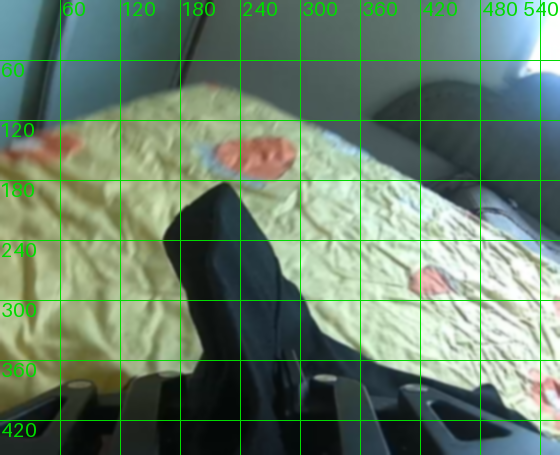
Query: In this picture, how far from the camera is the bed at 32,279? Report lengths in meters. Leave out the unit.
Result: 0.210
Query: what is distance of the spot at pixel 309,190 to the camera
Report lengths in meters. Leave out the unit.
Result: 0.495
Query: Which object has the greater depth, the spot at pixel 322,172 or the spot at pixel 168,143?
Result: spot at pixel 322,172
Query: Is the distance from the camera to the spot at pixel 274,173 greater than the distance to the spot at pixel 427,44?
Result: no
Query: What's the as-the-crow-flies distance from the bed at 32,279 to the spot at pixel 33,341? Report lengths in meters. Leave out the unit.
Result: 0.046
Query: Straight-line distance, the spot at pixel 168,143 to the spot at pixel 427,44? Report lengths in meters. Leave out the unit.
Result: 1.256
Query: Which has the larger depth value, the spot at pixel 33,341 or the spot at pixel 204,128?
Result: spot at pixel 204,128
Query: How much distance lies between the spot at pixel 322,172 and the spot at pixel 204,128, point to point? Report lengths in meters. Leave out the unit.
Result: 0.174
